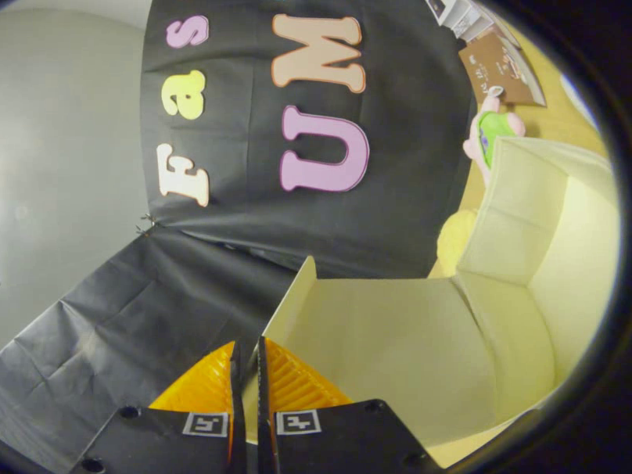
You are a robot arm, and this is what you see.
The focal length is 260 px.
Query: Does this frame include the grey wall?
Result: Yes.
Query: Which of pixel <297, 110> and pixel <206, 217> is at the greater distance from the camera?
Result: Pixel <206, 217>, it's more distant.
Query: Give a pixel on a black cloth wall, and its distance along the optical axis in cm.
Result: <308, 208>, 95.9 cm
